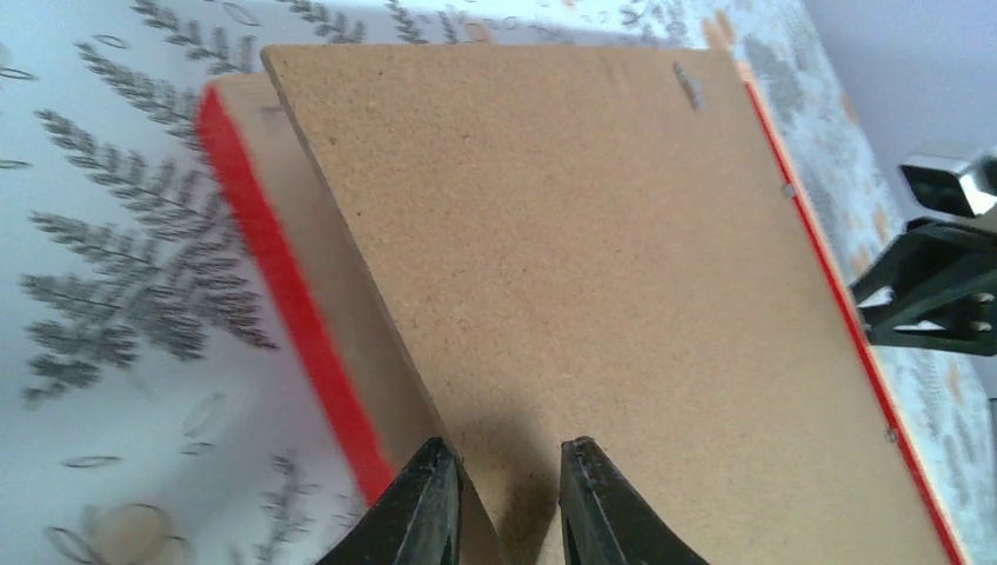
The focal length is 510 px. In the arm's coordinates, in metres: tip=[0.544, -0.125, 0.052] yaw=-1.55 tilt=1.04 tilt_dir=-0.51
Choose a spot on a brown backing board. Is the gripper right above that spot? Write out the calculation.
Brown backing board: at (566, 218)
Spot straight below the gripper: (507, 465)
Offset right in the picture ≈ 0.023 m
Offset up in the picture ≈ 0.063 m
Picture right, in the arm's axes = (cos(yaw), sin(yaw)) = (cos(-1.55), sin(-1.55)) = (0.021, -1.000)
Picture up, in the arm's axes = (-sin(yaw), cos(yaw)) = (1.000, 0.021)
Move = offset right · picture right + offset up · picture up = 0.023 · (0.021, -1.000) + 0.063 · (1.000, 0.021) = (0.063, -0.022) m
Goal = tip + move = (0.544, -0.125) + (0.063, -0.022) = (0.607, -0.147) m
Length of the move = √(0.063² + (-0.022)²) = 0.067 m
Lined up (within 0.02 m)? 0.067 ≥ 0.02, so no
